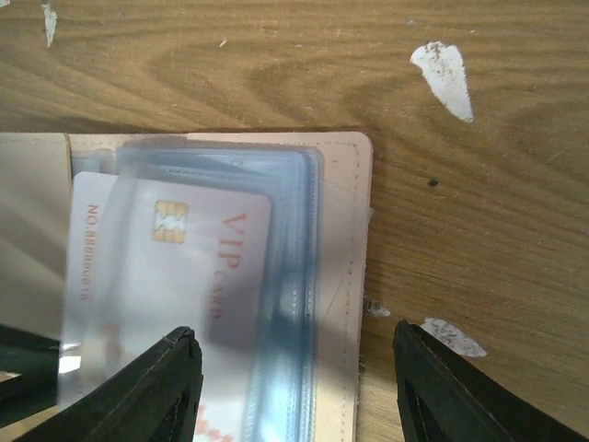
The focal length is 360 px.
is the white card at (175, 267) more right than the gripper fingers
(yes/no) No.
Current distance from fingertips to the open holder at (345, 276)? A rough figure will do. 2 cm.
